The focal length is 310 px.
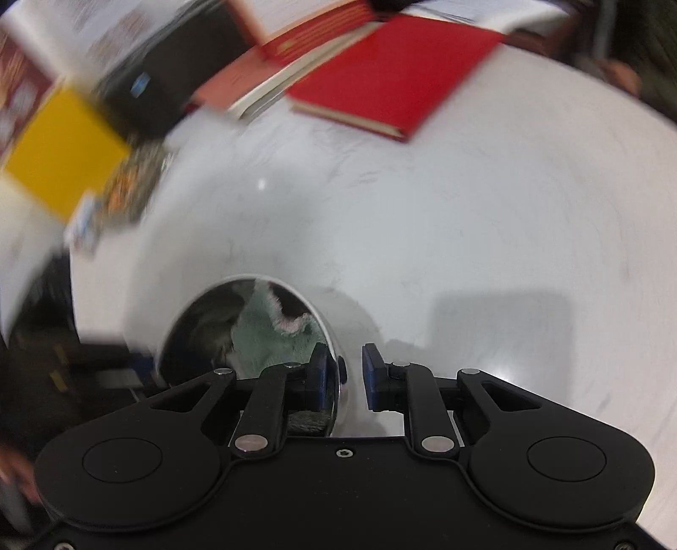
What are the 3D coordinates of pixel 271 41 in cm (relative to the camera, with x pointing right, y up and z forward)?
(-9.5, 31.5, 33.2)

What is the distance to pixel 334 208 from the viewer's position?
10.41 inches

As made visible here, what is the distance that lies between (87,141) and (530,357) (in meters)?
0.669

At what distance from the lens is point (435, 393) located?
78 mm

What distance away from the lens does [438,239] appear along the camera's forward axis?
0.223 m

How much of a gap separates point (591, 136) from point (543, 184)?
9.9cm

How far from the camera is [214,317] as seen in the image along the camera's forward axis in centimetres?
17.4

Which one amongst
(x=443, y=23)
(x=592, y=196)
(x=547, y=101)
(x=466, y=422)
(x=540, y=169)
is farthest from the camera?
(x=443, y=23)

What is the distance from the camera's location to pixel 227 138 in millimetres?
377

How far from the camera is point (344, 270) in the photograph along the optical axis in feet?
0.775

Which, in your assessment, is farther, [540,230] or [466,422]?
[540,230]

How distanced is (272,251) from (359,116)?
0.154 m

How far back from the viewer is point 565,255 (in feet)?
0.607

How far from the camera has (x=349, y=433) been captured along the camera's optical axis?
0.608ft

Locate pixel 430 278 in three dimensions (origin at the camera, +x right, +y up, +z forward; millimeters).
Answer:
(60, -1, 213)

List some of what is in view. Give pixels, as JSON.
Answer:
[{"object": "bowl", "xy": [334, 380]}]

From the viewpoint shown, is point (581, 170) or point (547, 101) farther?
point (547, 101)

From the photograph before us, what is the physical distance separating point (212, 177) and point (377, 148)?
0.658 feet
